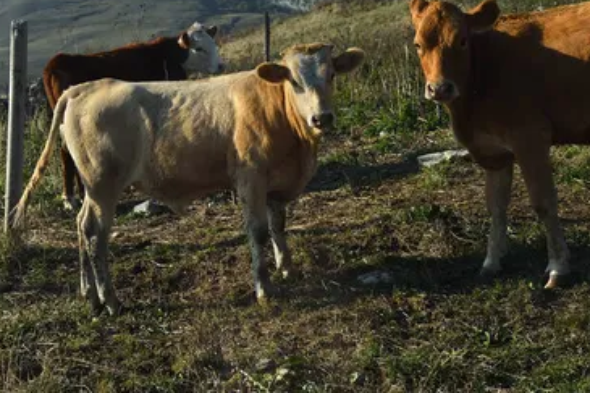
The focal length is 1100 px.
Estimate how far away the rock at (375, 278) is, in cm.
896.9
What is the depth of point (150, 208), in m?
11.977
